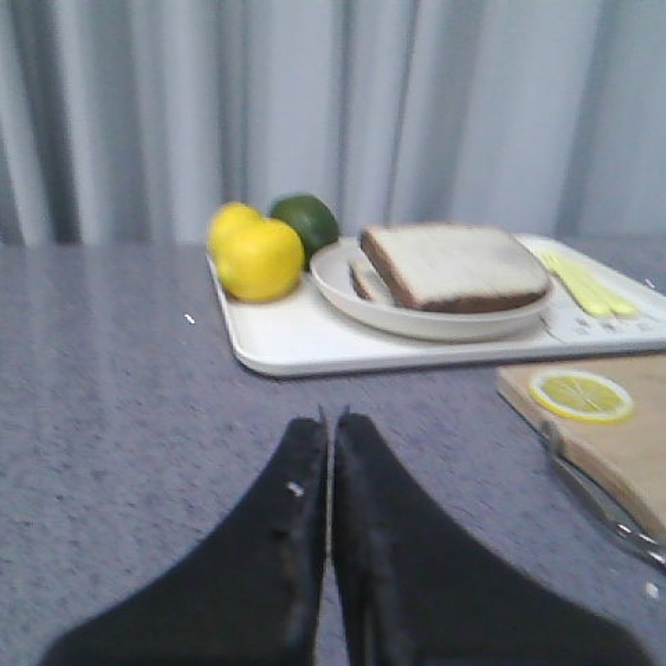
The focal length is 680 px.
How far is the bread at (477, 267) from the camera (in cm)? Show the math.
Actual size ≈ 13.8 cm
Edge pixels: (373, 267), (543, 267)
Apparent size = 543 - 373 = 170 px
Distance = focal length · actual size / apparent size = 680 · 13.8 / 170 = 55.2 cm
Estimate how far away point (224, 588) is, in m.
0.068
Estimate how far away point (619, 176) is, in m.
0.866
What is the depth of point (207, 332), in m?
0.513
